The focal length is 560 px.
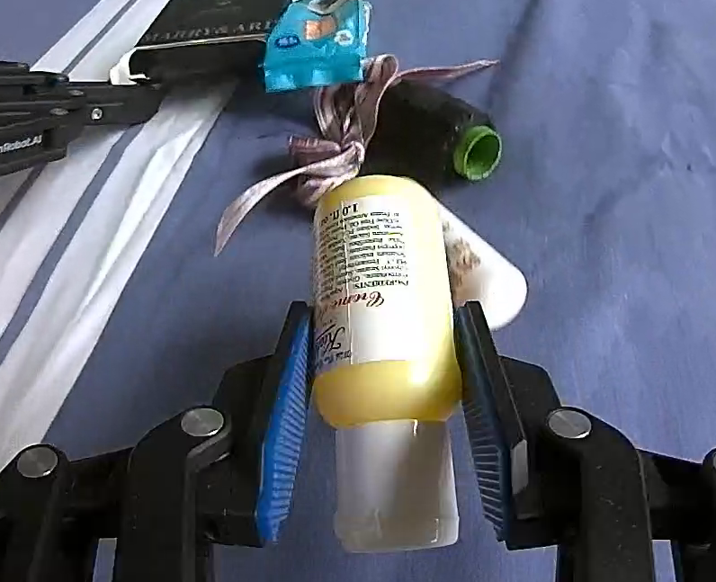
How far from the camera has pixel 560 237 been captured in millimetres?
169

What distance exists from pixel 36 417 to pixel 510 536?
0.160 m

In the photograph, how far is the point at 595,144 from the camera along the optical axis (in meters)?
0.188

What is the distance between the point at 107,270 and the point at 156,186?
0.044 meters

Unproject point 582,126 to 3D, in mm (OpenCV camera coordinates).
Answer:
(87, -61, 194)

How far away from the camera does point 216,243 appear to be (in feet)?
0.623

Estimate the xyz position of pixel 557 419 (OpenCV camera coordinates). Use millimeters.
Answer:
(31, 21, 82)

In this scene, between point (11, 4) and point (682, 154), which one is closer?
point (682, 154)

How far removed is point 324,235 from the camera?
0.122 m

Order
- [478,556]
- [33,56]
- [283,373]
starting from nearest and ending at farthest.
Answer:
[283,373] → [478,556] → [33,56]

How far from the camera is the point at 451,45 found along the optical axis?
0.239 m

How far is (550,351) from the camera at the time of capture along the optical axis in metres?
0.148

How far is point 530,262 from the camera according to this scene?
0.166 m

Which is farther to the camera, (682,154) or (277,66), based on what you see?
(277,66)

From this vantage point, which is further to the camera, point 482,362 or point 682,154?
point 682,154

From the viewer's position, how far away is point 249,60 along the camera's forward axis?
0.731 feet

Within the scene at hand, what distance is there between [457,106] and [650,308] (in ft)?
0.311

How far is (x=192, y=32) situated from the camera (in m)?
0.229

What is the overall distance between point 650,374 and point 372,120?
0.132 m

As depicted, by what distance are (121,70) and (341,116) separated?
11.9 centimetres

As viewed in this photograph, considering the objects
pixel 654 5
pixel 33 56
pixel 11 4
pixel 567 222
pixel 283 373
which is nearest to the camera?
pixel 283 373

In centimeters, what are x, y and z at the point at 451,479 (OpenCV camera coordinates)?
(1.8, 3.8, 10.4)

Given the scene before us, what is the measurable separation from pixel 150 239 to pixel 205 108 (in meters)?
0.077
